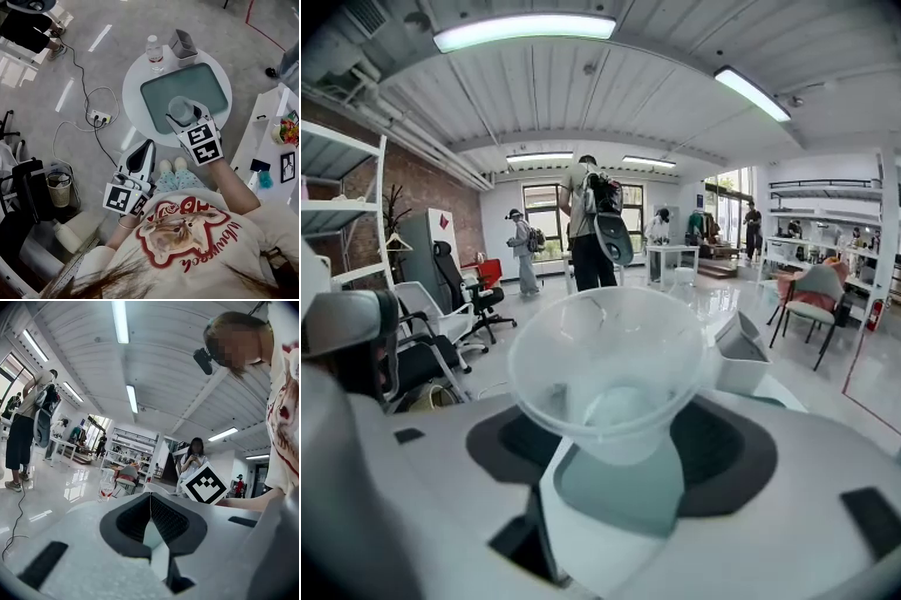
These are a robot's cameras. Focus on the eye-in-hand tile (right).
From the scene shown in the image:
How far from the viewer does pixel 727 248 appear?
446.0cm

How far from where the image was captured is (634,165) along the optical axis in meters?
3.951

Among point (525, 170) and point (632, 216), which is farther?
point (632, 216)

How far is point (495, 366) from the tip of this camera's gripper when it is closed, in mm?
1659

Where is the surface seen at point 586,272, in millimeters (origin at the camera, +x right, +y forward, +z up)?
(-131, 1554, 244)

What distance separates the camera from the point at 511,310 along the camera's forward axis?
264.4 centimetres

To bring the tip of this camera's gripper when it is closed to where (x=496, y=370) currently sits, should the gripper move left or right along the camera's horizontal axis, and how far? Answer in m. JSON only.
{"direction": "left", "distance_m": 0.889}

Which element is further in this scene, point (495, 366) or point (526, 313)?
point (526, 313)

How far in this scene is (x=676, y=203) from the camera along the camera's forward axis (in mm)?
4925

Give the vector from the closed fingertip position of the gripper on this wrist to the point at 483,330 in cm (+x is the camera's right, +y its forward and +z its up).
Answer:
(-149.5, 191.6, -32.4)

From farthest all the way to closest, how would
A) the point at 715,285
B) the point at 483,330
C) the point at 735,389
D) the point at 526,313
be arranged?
the point at 715,285 > the point at 526,313 > the point at 483,330 > the point at 735,389

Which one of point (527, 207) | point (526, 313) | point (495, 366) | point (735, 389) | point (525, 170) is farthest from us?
point (527, 207)

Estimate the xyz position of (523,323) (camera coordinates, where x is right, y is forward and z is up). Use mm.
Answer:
(-996, 2167, -306)

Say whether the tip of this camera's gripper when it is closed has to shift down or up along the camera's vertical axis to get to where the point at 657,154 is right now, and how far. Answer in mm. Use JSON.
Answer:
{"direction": "up", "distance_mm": 3384}

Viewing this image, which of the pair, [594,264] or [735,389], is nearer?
[735,389]

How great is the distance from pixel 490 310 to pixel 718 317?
2.749m

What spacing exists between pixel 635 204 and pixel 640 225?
2.139 ft

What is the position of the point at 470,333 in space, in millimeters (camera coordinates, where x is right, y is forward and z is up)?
(-1516, 1800, -384)

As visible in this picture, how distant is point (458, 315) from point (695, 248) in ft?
11.388

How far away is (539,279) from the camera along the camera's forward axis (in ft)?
15.162

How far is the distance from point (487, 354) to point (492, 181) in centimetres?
431.1

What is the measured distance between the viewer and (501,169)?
3.397m

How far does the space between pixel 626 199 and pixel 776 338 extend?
4903 mm

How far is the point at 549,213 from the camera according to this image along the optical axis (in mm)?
4579

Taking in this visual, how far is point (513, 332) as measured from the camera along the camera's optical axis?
196.4 centimetres

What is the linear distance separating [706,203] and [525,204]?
5.809 meters

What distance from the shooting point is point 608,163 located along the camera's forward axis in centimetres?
380.8
